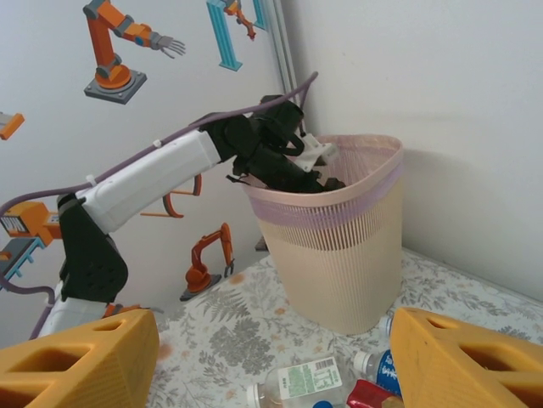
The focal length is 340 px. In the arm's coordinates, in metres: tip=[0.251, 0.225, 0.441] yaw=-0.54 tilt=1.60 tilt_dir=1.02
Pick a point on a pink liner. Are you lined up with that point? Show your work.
Pink liner: pixel (335, 208)
Spot straight below the gripper: below the picture
Offset right in the picture: about 0.059 m
Offset up in the picture: about 0.356 m
Picture right, in the arm's axes = (cos(yaw), sin(yaw)) = (cos(-0.54), sin(-0.54)) = (0.858, -0.514)
Picture up, in the arm's axes = (-sin(yaw), cos(yaw)) = (0.514, 0.858)
Move = offset right * picture right + offset up * picture up = 0.059 * (0.858, -0.514) + 0.356 * (0.514, 0.858) = (0.234, 0.275) m
Goal = tip + move = (0.251, 0.225) + (0.234, 0.275) = (0.485, 0.500) m
Length of the move = sqrt(0.234^2 + 0.275^2) = 0.361 m
Lined up (within 0.02 m)? 0.361 >= 0.02, so no
